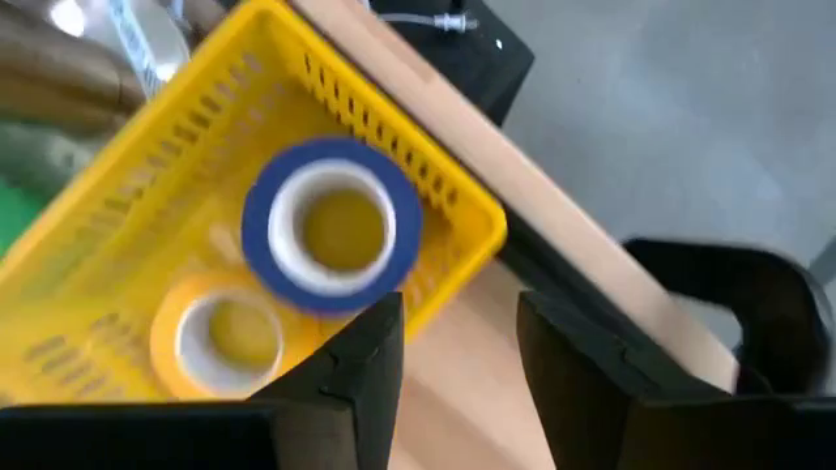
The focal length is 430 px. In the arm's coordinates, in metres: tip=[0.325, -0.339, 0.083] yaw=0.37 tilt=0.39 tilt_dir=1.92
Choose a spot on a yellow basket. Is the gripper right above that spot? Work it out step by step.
Yellow basket: at (450, 208)
Where the gripper would land: (459, 296)
Gap right in the picture ~ -0.002 m
Gap up in the picture ~ 0.030 m
Picture right, in the arm's axes = (cos(yaw), sin(yaw)) = (cos(0.37), sin(0.37)) = (0.932, 0.362)
Picture up, in the arm's axes = (-sin(yaw), cos(yaw)) = (-0.362, 0.932)
Move = gap right * picture right + gap up * picture up = -0.002 * (0.932, 0.362) + 0.030 * (-0.362, 0.932) = (-0.013, 0.027) m
Target = tip + move = (0.325, -0.339) + (-0.013, 0.027) = (0.312, -0.312) m
Distance to move = sqrt((-0.013)**2 + 0.027**2) = 0.030 m
Lined up (within 0.02 m)? 0.030 >= 0.02, so no
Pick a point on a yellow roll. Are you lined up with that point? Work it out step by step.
Yellow roll: at (214, 325)
Where the gripper would land: (459, 296)
Gap right in the picture ~ -0.104 m
Gap up in the picture ~ -0.019 m
Picture right, in the arm's axes = (cos(yaw), sin(yaw)) = (cos(0.37), sin(0.37)) = (0.932, 0.362)
Picture up, in the arm's axes = (-sin(yaw), cos(yaw)) = (-0.362, 0.932)
Move = gap right * picture right + gap up * picture up = -0.104 * (0.932, 0.362) + (-0.019) * (-0.362, 0.932) = (-0.090, -0.055) m
Target = tip + move = (0.325, -0.339) + (-0.090, -0.055) = (0.235, -0.394) m
Distance to move = sqrt((-0.090)**2 + (-0.055)**2) = 0.105 m
Lined up (within 0.02 m)? 0.105 >= 0.02, so no
